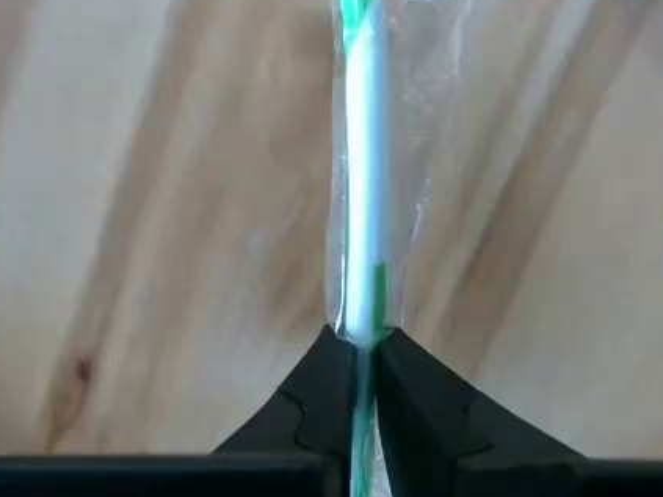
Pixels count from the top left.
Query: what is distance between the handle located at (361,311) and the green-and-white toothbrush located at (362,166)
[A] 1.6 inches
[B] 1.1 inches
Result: B
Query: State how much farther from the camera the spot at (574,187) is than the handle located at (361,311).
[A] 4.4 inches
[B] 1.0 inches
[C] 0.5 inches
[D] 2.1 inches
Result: B
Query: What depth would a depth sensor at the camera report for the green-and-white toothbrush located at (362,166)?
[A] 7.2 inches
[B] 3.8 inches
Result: B
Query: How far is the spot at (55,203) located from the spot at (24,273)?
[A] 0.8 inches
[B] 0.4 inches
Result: A
